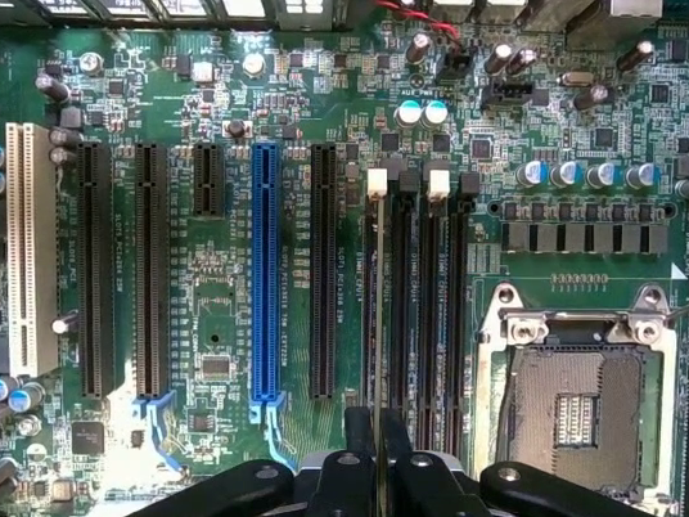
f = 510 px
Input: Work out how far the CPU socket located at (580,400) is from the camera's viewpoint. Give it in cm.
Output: Depth: 19 cm.
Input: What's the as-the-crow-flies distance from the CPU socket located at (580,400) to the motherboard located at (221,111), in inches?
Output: Just about 7 in.
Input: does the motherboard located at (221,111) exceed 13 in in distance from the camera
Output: no
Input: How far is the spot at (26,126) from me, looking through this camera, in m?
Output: The depth is 0.17 m.
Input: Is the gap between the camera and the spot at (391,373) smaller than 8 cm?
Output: no
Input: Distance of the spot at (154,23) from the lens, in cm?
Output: Roughly 18 cm.
